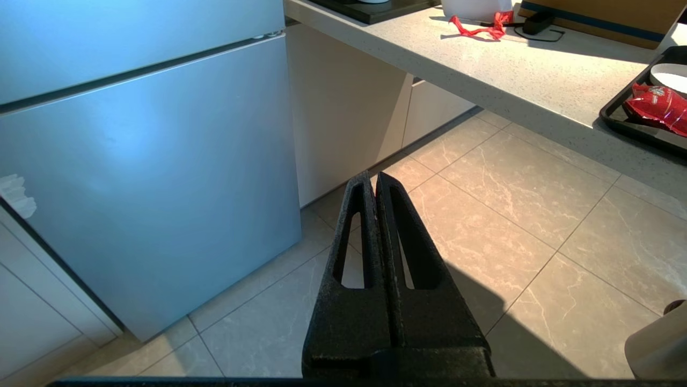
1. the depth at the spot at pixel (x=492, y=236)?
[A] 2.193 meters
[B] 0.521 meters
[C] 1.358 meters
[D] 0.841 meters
[C] 1.358 meters
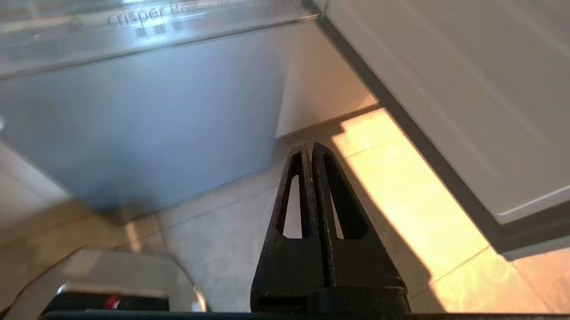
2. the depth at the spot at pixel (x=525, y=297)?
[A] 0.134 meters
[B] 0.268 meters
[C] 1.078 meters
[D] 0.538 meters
[C] 1.078 meters
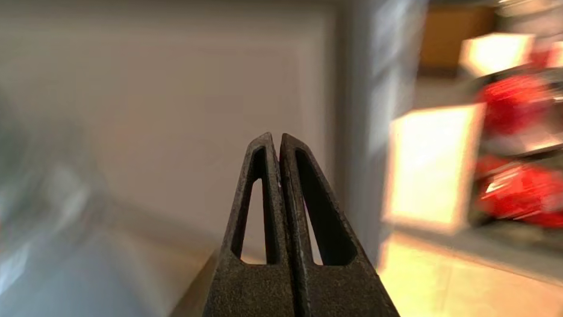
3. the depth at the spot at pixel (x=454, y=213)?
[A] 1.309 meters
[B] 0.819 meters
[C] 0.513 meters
[C] 0.513 meters
